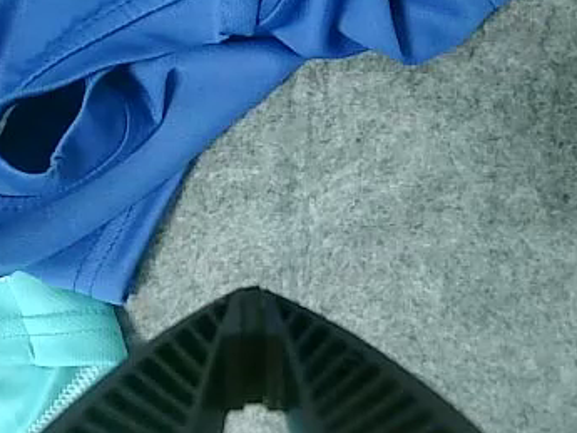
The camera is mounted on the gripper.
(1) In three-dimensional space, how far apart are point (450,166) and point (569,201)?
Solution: 3.8 cm
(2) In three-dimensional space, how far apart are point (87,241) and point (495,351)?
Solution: 13.7 cm
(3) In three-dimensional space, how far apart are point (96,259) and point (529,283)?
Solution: 14.1 cm
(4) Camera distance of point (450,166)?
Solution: 24.0 cm
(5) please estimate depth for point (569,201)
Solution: 23.2 cm
